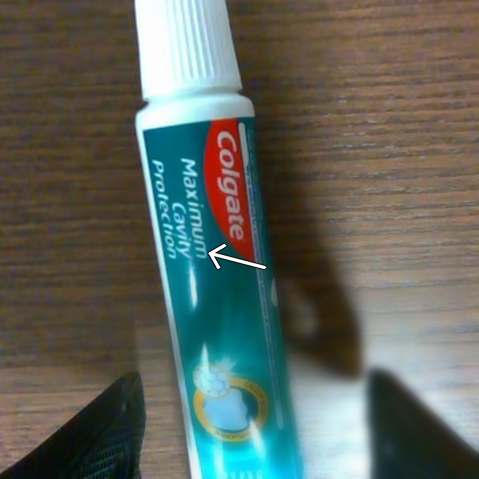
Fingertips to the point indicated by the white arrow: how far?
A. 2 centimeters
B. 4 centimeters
B.
